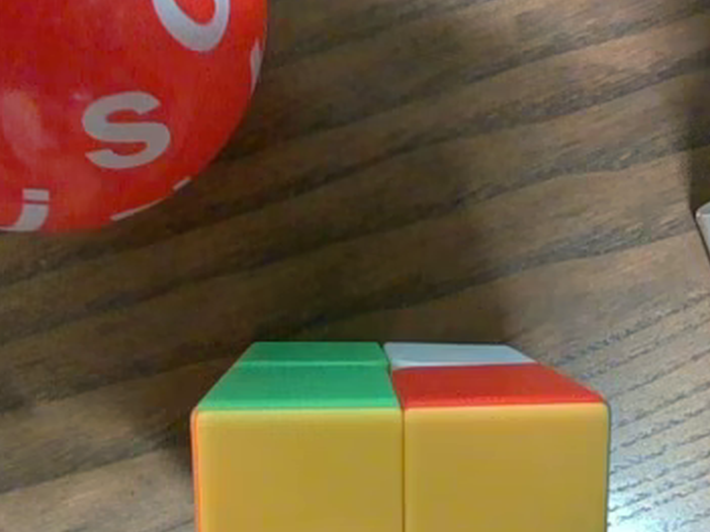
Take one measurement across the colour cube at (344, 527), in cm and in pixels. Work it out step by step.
Actual span ≈ 4.8 cm
Endpoints: (199, 527), (603, 527)
Apparent span = 603 - 199 = 404 px
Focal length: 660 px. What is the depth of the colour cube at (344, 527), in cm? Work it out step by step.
Depth = focal length * actual span / apparent span = 660 * 4.8 / 404 = 7.8 cm
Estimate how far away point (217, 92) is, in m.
0.08
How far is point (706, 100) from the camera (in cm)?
11.9
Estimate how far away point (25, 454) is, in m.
0.13
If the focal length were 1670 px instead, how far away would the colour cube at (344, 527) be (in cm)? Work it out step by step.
Depth = focal length * actual span / apparent span = 1670 * 4.8 / 404 = 19.8 cm
